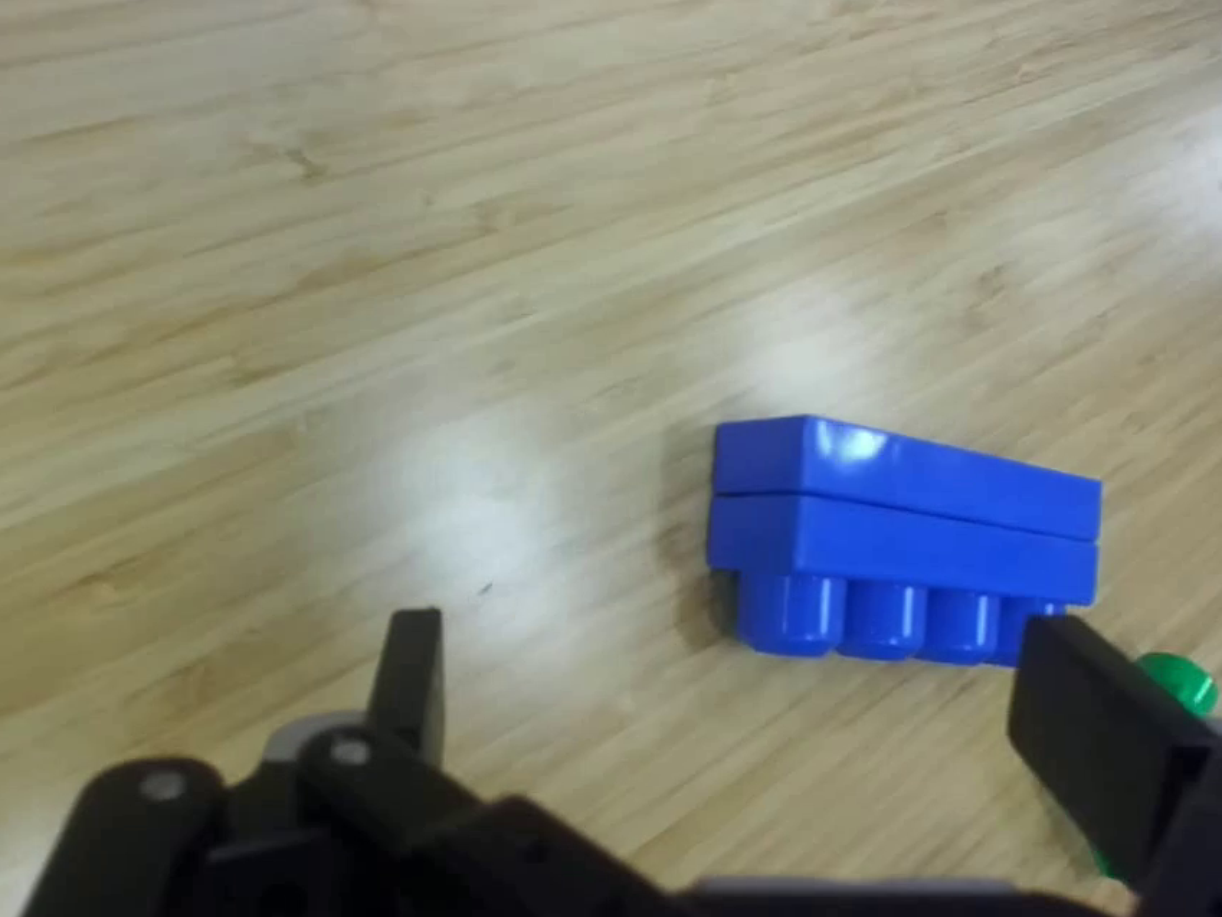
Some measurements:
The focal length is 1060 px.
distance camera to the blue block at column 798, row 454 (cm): 25.9
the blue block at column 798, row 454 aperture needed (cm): 1.9
